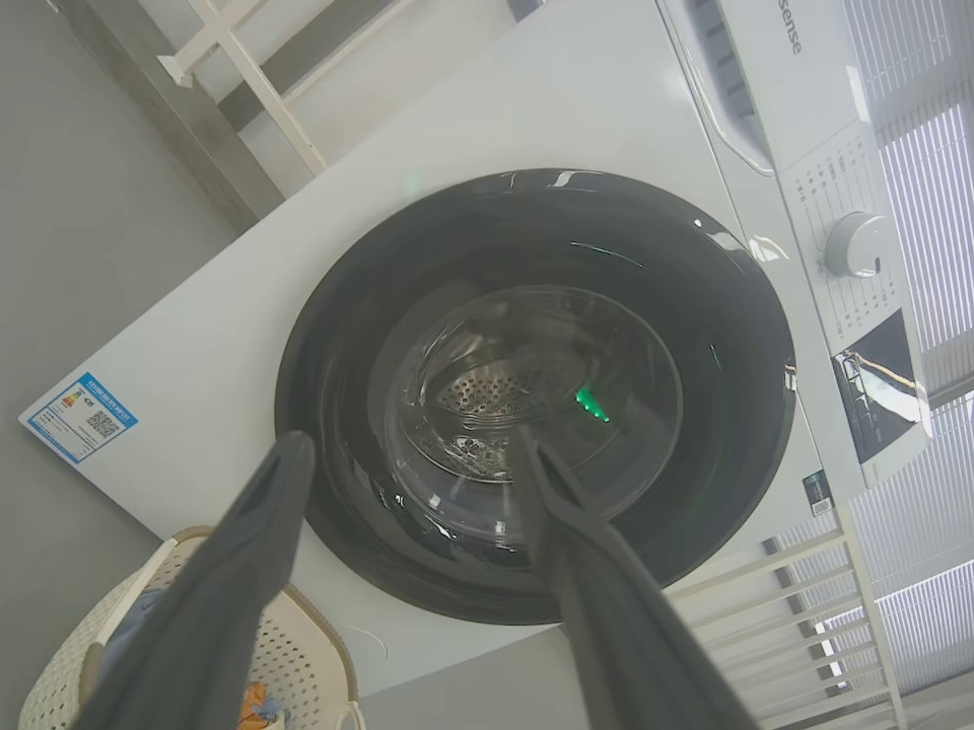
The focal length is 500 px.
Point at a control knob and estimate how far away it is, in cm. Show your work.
Position in the image: (854, 244)
Opposite edges: (858, 212), (858, 278)
Size in pixels = 278 − 212 = 66 px
True size ≈ 5.3 cm
Distance = focal length × true size / size in pixels = 500 × 5.3 / 66 = 40.2 cm
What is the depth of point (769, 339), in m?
0.400
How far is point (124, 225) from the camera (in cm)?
83.1
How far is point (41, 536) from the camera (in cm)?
48.8
